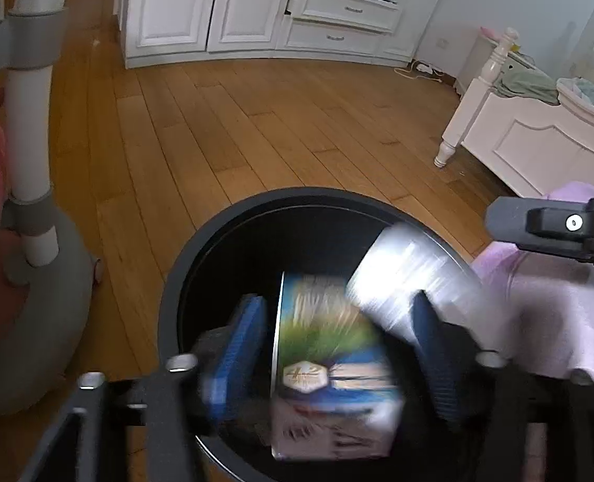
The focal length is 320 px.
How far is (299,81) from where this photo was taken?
5.200ft

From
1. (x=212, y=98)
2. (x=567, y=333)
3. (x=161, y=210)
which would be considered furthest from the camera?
(x=212, y=98)

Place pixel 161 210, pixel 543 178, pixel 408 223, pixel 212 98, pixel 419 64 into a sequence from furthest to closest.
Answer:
pixel 419 64 > pixel 212 98 > pixel 543 178 > pixel 161 210 > pixel 408 223

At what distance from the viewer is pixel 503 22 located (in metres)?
1.895

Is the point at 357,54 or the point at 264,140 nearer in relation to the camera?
the point at 264,140

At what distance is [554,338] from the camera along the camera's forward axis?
0.146 meters

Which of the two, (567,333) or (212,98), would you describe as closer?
(567,333)

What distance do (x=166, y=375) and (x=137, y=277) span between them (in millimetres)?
710

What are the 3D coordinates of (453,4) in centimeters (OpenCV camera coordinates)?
(125.2, -198.3, 193.0)

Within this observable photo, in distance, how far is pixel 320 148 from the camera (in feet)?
3.940

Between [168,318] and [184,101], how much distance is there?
1269 mm

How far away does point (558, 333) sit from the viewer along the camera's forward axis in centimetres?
14.5

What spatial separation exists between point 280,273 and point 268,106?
1.165 meters

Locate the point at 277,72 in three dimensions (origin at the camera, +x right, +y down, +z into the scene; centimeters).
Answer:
(-13.2, -92.8, 161.7)

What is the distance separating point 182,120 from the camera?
3.700ft

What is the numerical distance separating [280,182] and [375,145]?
21.09 inches

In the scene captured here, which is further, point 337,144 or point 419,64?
point 419,64

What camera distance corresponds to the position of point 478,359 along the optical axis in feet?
0.250

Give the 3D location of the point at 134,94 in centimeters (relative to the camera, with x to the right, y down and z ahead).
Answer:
(-74.1, -62.5, 119.5)

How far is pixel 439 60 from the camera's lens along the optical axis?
235.0 cm

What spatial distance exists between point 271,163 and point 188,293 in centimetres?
90.4

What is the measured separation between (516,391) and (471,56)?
9.897ft

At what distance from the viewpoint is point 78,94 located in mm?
1121
